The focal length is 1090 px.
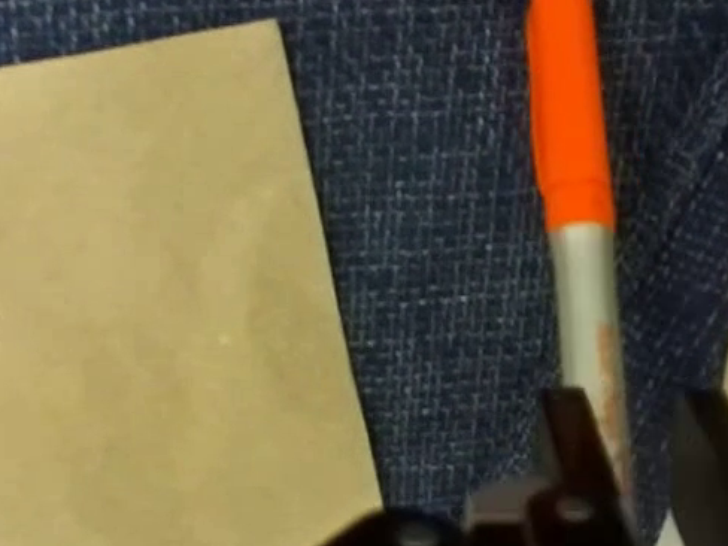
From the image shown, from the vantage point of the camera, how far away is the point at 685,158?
237 millimetres

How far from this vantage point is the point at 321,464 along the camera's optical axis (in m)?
0.262

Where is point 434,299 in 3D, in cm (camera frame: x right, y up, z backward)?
(1.6, -0.6, -25.1)

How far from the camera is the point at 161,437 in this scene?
0.261m

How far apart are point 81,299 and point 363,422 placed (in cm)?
7.0

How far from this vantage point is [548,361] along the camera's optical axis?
0.255 m

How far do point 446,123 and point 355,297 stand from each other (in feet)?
0.147

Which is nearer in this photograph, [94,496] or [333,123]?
[333,123]

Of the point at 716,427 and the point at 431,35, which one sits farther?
the point at 431,35

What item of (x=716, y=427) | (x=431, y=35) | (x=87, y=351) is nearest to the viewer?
(x=716, y=427)

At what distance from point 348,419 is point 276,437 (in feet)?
0.058

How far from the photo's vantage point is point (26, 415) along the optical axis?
0.847 ft

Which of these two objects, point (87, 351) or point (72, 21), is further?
point (87, 351)

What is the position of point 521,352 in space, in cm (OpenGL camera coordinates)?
(3.7, -1.9, -25.5)

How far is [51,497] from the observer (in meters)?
0.264

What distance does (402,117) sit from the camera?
0.785 ft

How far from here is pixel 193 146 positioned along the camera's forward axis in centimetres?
24.0

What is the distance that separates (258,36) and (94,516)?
12.1 cm

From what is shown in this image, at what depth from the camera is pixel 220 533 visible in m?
0.268

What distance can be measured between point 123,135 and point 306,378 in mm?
68

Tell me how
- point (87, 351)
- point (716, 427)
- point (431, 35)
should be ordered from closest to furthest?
point (716, 427) → point (431, 35) → point (87, 351)

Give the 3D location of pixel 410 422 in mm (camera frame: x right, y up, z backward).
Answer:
(11, -36, -260)
